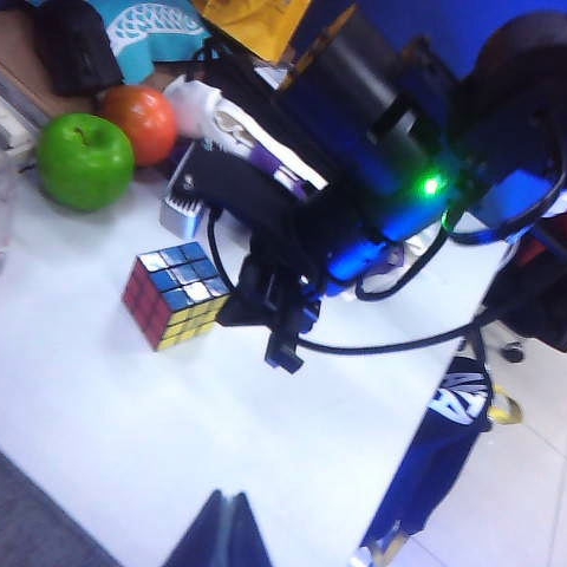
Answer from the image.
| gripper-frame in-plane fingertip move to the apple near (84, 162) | 6.1 inches left, 1.8 inches down |
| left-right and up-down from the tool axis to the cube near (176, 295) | 2.8 inches left, 4.8 inches down |
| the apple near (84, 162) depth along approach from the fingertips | 14.4 inches |
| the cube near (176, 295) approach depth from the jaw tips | 11.1 inches |
